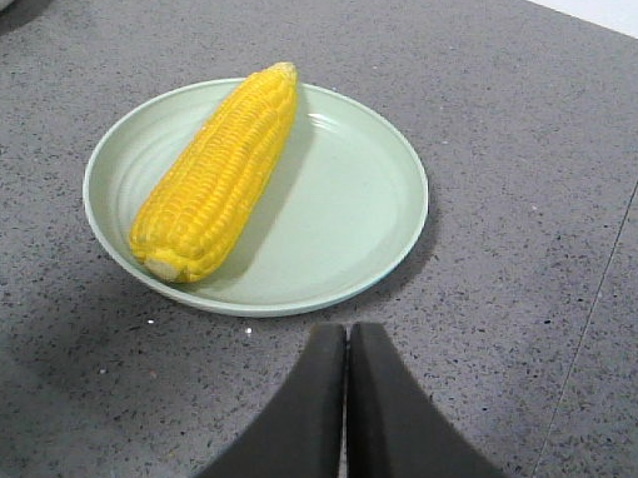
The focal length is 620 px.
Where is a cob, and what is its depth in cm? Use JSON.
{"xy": [193, 218], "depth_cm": 30.6}
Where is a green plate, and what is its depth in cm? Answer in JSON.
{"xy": [340, 214], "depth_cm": 37.2}
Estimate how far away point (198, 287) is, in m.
0.318
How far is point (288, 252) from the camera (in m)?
0.348
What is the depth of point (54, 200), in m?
0.362
